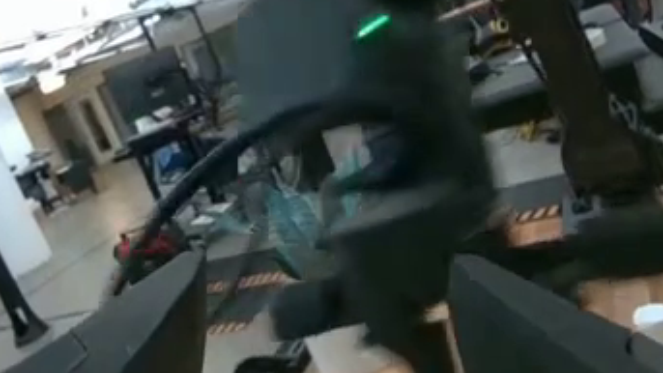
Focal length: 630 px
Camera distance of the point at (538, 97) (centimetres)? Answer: 99.1 centimetres
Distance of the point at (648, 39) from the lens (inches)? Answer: 47.3 inches
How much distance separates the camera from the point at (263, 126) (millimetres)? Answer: 241 millimetres
